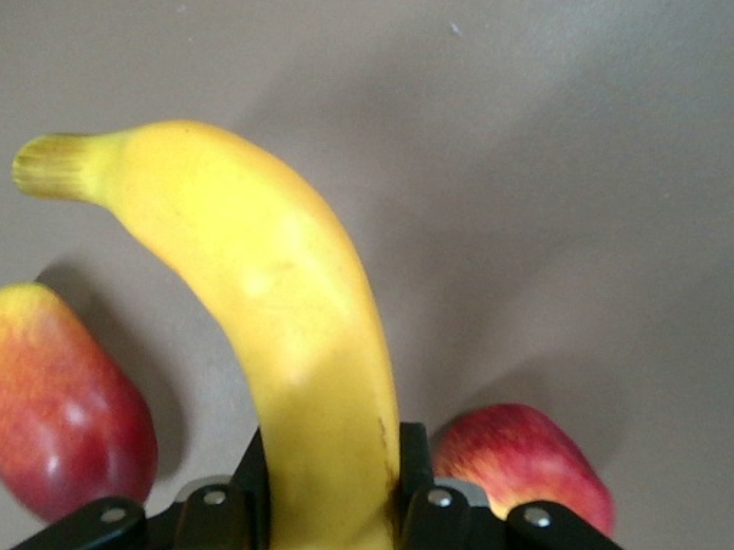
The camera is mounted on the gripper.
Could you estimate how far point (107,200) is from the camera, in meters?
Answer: 0.136
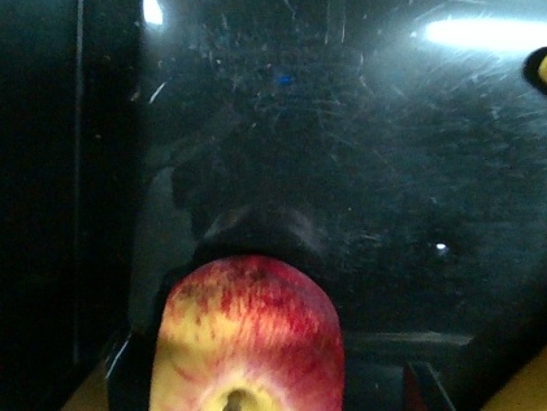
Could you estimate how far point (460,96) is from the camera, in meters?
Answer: 0.184
